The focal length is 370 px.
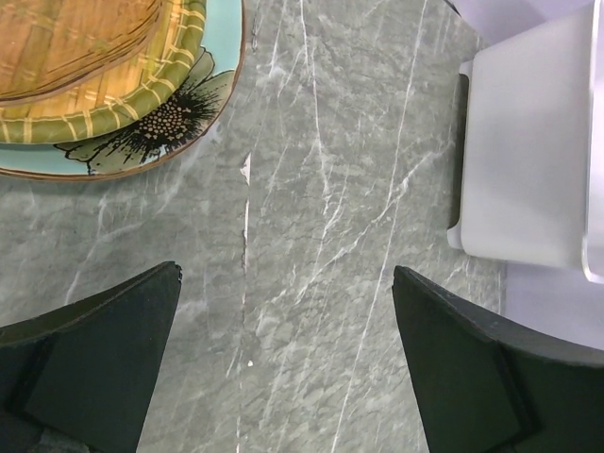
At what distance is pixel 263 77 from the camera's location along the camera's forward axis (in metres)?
0.312

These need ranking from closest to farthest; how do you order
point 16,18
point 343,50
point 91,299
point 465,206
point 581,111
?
point 91,299
point 16,18
point 343,50
point 581,111
point 465,206

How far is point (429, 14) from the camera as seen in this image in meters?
0.494

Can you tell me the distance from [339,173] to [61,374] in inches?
12.84

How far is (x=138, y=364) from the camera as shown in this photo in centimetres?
11.2

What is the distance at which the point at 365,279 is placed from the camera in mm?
410

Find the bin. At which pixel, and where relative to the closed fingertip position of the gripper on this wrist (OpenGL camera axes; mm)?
[519, 170], offset (279, 91, -307)

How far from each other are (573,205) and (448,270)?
0.601 ft

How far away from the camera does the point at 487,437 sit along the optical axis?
7.6 centimetres

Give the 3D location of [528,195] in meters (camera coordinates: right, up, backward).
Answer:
(0.276, 0.040, -0.443)

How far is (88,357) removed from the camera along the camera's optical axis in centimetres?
8.6

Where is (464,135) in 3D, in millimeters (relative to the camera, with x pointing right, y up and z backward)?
(253, 144, -567)

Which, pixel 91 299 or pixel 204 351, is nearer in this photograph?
pixel 91 299

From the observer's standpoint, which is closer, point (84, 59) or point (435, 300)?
point (435, 300)

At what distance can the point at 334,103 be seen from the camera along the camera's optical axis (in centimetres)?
37.0

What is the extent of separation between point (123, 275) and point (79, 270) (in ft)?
0.084

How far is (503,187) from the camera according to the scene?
0.471 metres

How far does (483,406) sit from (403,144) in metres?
0.413
